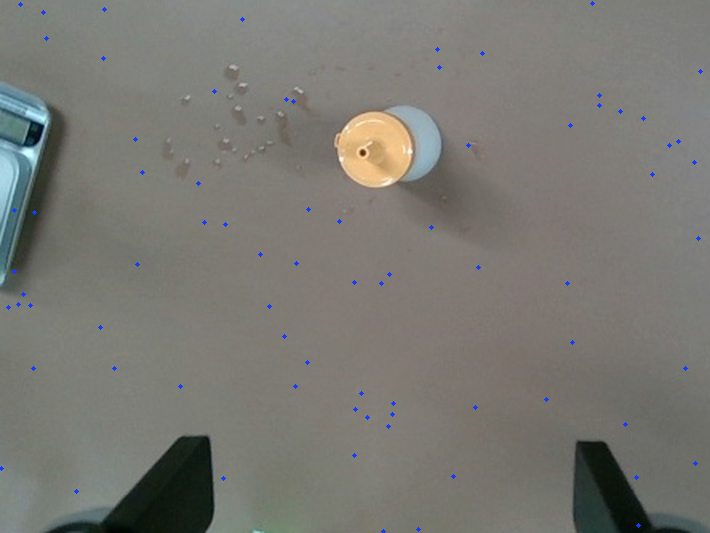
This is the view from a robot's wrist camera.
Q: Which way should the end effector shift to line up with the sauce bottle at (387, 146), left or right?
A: left
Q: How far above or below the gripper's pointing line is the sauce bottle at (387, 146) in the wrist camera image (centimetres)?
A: 8.5 cm up
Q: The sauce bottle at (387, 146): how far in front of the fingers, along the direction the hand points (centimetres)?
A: about 28.2 cm
